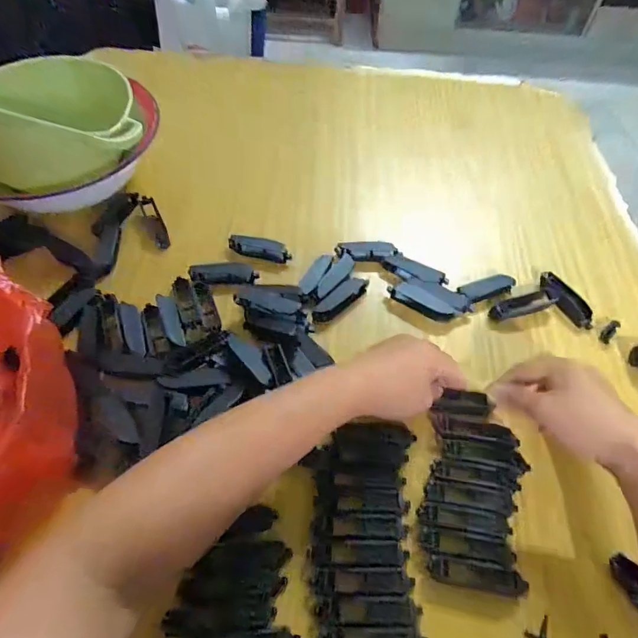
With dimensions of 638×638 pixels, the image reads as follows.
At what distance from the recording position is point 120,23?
5.010 ft

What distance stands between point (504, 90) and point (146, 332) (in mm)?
684

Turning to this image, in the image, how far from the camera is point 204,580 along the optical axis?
12.90 inches

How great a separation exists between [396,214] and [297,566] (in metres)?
0.425

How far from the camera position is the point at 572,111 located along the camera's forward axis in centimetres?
70.6

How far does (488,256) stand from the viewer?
536 millimetres

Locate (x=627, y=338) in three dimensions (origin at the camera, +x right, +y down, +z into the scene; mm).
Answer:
(328, 21, 475)

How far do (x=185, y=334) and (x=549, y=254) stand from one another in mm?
430

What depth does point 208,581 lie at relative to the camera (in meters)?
0.328

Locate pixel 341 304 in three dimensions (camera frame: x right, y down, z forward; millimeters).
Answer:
(24, -15, 475)

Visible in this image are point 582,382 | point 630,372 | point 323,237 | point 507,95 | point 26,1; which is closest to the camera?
point 582,382

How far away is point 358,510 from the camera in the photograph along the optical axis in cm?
36.0

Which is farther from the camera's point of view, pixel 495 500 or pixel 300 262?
pixel 300 262

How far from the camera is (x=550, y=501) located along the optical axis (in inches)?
14.51

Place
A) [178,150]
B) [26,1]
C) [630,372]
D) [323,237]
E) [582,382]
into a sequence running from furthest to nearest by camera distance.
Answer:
[26,1], [178,150], [323,237], [630,372], [582,382]

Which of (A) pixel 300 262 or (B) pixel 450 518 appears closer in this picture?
(B) pixel 450 518

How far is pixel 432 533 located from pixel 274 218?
15.43 inches

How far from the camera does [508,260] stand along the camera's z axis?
531mm

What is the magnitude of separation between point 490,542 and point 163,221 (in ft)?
1.548

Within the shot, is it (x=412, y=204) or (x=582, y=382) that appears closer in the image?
(x=582, y=382)

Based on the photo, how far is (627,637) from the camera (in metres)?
0.317

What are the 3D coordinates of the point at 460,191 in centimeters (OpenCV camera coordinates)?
(19.2, -17.4, 60.6)

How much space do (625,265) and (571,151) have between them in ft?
0.663
